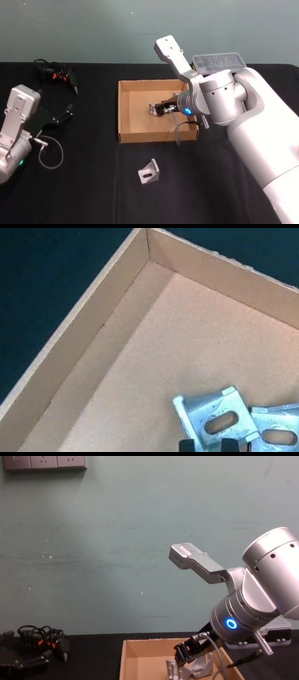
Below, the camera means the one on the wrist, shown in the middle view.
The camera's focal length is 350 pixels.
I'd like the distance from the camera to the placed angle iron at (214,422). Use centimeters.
22.2 centimeters.
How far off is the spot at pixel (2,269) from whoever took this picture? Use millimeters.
281 millimeters.
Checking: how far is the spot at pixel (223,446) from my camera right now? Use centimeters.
15.1 centimeters.
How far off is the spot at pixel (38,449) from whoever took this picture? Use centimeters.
22.4 centimeters.
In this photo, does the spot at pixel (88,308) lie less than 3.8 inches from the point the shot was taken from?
No.
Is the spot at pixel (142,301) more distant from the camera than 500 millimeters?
No.
